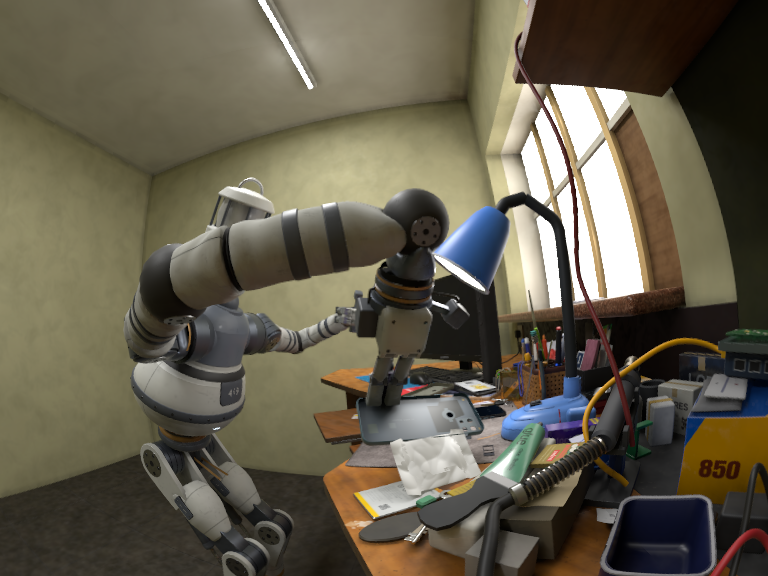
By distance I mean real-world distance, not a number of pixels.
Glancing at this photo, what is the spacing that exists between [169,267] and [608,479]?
49.9 centimetres

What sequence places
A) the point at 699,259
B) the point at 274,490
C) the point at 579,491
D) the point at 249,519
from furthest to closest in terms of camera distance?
the point at 274,490 → the point at 249,519 → the point at 699,259 → the point at 579,491

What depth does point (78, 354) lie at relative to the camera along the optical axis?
153.5 cm

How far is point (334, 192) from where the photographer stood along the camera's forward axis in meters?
2.06

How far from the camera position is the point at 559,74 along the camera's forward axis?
1.065 feet

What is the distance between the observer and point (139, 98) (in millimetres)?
1427

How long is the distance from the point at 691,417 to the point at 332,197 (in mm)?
2101

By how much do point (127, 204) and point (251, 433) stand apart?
7.130 feet

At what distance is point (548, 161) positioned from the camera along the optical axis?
140.4 cm

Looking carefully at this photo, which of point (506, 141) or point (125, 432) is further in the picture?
point (125, 432)

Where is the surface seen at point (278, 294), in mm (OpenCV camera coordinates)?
(-690, 43, 2036)

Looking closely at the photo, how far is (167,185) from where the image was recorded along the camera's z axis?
2344 mm

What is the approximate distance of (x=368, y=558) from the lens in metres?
0.20

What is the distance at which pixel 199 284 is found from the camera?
0.27m

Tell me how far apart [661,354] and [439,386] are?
23.12 inches

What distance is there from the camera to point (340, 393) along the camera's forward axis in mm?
1900

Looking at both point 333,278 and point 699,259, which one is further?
point 333,278

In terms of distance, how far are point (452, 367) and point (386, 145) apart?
1.50 meters

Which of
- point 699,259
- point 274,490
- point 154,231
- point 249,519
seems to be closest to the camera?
point 699,259

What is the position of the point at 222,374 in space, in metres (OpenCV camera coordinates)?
(-0.369, 0.197, 0.656)

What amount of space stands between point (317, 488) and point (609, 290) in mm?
1857

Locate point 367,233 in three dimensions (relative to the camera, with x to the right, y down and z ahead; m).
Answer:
(-0.015, -0.048, 0.282)

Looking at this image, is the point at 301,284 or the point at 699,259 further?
the point at 301,284
